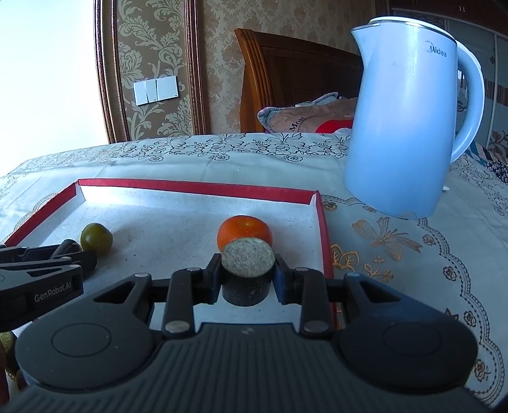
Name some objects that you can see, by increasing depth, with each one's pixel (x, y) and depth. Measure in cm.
- green cherry tomato: [95, 237]; 18.3 cm
- light blue electric kettle: [404, 143]; 20.8 cm
- white red-rimmed tray: [159, 228]; 23.0 cm
- white light switch: [141, 97]; 74.3 cm
- white light switch: [151, 90]; 75.7 cm
- white light switch: [167, 87]; 79.0 cm
- brown wooden headboard: [280, 71]; 104.7 cm

